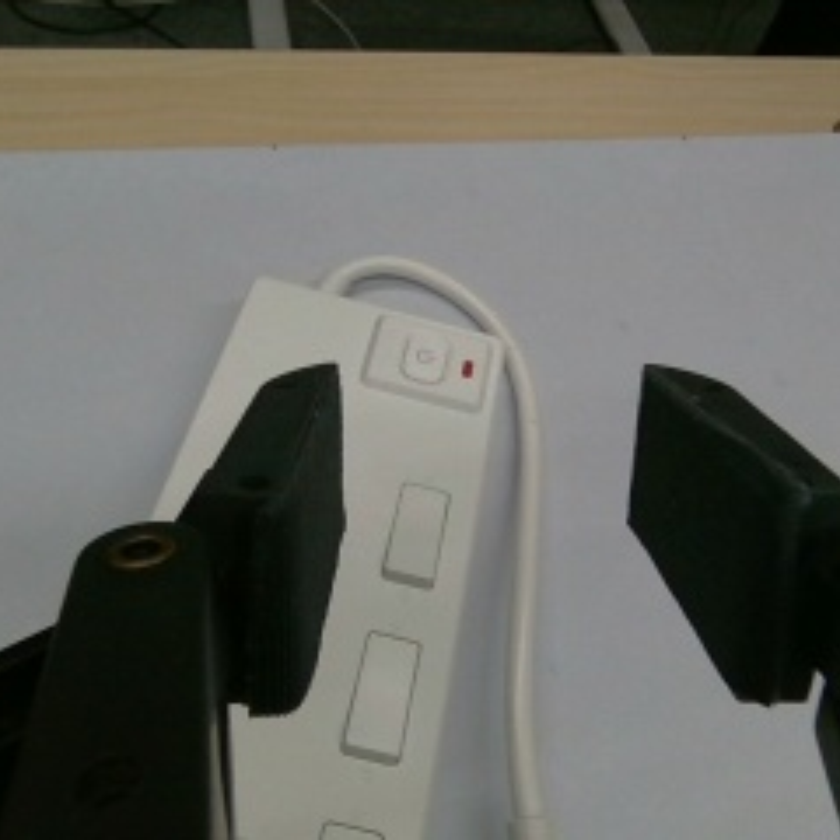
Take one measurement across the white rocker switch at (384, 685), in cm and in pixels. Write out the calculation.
Physical size ≈ 2.8 cm
Edges: (370, 757), (394, 637)
Size in pixels = √((394 − 370)² + (757 − 637)²) = 122 px
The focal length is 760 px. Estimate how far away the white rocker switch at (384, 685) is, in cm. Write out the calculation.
Distance = focal length × physical size ÷ size in pixels = 760 × 2.8 ÷ 122 = 17.4 cm
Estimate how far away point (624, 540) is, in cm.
24.7
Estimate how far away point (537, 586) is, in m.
0.233
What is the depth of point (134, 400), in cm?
24.4
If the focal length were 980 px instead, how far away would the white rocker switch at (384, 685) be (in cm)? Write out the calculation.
Distance = focal length × physical size ÷ size in pixels = 980 × 2.8 ÷ 122 = 22.5 cm
